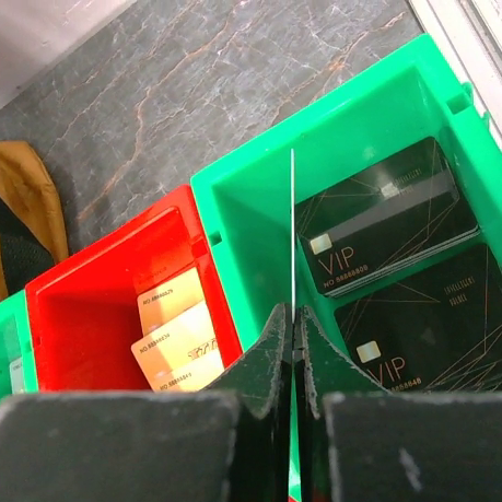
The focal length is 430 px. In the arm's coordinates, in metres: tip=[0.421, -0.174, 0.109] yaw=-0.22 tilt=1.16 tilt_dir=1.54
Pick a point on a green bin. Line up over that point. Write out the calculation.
Green bin: at (408, 98)
Going straight down, the gripper lands at: (357, 331)
Error right in the picture ≈ 0.042 m
Error up in the picture ≈ 0.092 m
Picture right, in the arm's axes = (cos(yaw), sin(yaw)) = (cos(-0.22), sin(-0.22)) = (0.976, -0.218)
Picture up, in the arm's axes = (-sin(yaw), cos(yaw)) = (0.218, 0.976)
Move = error right * picture right + error up * picture up = 0.042 * (0.976, -0.218) + 0.092 * (0.218, 0.976) = (0.061, 0.081) m
New position = tip + move = (0.421, -0.174) + (0.061, 0.081) = (0.482, -0.093) m
Distance to move = sqrt(0.061^2 + 0.081^2) = 0.101 m
Lined up before the move (within 0.02 m)? 0.101 >= 0.02, so no
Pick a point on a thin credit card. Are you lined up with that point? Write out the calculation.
Thin credit card: at (401, 210)
Going straight down, the gripper lands at: (357, 331)
Error right in the picture ≈ 0.029 m
Error up in the picture ≈ 0.058 m
Picture right, in the arm's axes = (cos(yaw), sin(yaw)) = (cos(-0.22), sin(-0.22)) = (0.976, -0.218)
Picture up, in the arm's axes = (-sin(yaw), cos(yaw)) = (0.218, 0.976)
Move = error right * picture right + error up * picture up = 0.029 * (0.976, -0.218) + 0.058 * (0.218, 0.976) = (0.041, 0.050) m
New position = tip + move = (0.421, -0.174) + (0.041, 0.050) = (0.462, -0.124) m
Distance to move = sqrt(0.041^2 + 0.050^2) = 0.065 m
Lined up (within 0.02 m)? 0.065 >= 0.02, so no
